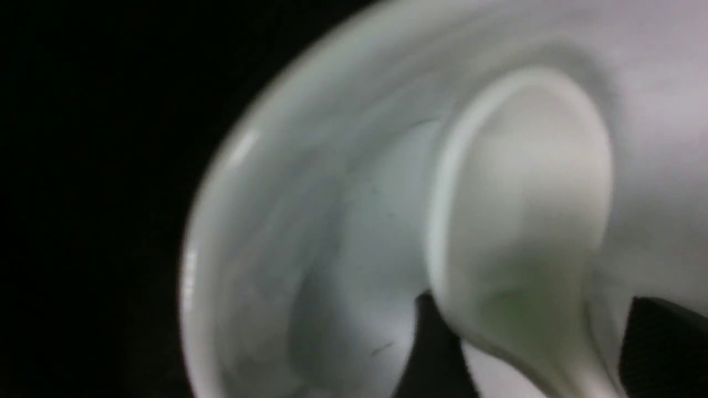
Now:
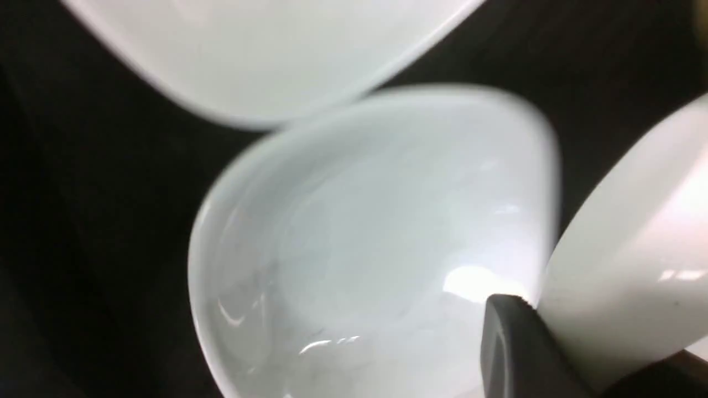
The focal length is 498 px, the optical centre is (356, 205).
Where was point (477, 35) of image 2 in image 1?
out of view
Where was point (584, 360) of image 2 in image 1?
on the gripper
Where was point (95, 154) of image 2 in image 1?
out of view
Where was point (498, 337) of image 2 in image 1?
on the gripper
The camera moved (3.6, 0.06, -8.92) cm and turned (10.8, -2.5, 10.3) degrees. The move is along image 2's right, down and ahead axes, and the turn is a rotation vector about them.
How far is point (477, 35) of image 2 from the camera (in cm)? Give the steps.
Match in image 1: out of view, so can't triangulate
Depth ~ 17.3 cm
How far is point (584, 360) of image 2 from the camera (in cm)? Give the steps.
Match in image 1: it moves with the camera, so can't triangulate
Depth ~ 9.8 cm
